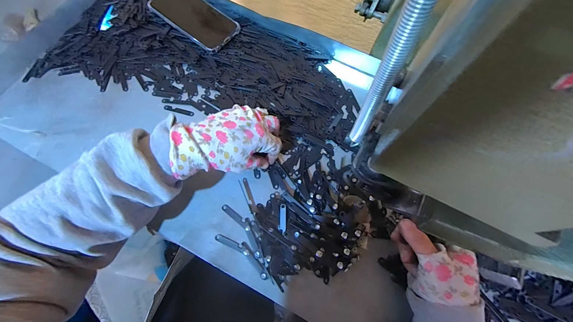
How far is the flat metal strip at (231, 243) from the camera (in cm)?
34.3
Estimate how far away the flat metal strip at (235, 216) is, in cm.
35.5
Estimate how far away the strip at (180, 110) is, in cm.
41.7
